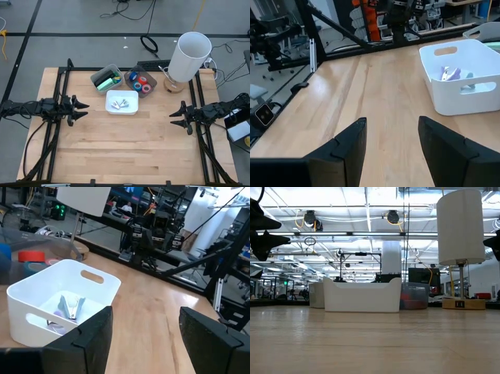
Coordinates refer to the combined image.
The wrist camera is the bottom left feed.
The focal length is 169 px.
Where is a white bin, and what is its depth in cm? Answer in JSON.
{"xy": [32, 319], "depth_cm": 24.2}
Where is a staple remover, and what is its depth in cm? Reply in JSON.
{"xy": [71, 307], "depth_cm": 33.3}
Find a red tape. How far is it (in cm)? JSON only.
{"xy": [31, 256], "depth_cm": 41.5}
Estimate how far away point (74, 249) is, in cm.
47.0
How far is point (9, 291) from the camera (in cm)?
22.8
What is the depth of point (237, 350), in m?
0.057
